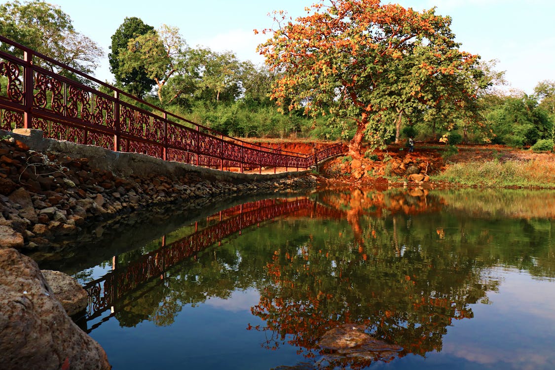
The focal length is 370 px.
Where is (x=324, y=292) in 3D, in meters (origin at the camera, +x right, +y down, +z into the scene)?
(0.49, 1.12, 3.88)

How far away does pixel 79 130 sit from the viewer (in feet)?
39.2

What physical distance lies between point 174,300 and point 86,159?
579cm

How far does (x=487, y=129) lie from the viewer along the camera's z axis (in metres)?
29.3

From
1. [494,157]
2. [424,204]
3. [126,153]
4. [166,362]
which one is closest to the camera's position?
[166,362]

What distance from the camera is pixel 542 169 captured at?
24.3 m

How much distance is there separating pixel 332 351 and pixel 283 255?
9.39ft

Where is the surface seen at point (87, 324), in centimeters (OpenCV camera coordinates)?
(-157, 115, 308)

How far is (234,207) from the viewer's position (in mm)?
11172

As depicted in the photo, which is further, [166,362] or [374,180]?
[374,180]

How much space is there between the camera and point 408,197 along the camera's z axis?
15836 millimetres

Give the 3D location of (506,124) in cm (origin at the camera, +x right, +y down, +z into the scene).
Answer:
(1997, -527, 3253)

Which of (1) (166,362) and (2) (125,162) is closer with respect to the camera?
(1) (166,362)

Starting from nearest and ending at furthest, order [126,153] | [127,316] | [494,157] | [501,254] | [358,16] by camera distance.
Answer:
[127,316]
[501,254]
[126,153]
[358,16]
[494,157]

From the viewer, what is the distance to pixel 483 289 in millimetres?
4105

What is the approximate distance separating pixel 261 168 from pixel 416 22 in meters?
12.9

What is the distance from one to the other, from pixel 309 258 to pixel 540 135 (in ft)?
113

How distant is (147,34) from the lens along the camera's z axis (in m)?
38.0

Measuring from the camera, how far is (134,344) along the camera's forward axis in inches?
110

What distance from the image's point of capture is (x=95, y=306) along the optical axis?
136 inches

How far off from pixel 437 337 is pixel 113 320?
267cm

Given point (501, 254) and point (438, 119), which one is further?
point (438, 119)

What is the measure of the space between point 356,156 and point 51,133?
2062 cm
